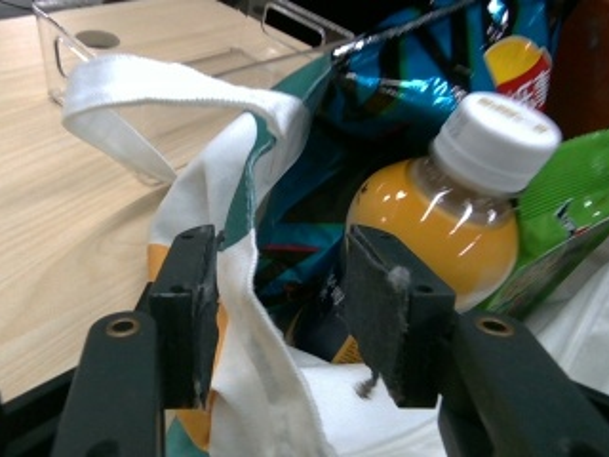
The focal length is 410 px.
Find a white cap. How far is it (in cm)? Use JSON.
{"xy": [497, 141], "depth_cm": 11.6}
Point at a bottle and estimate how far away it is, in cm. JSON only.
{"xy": [434, 197], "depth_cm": 13.5}
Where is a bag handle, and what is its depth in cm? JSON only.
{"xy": [122, 80], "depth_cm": 15.7}
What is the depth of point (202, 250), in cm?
8.9
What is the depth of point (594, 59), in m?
0.185
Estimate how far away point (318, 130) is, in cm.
17.1
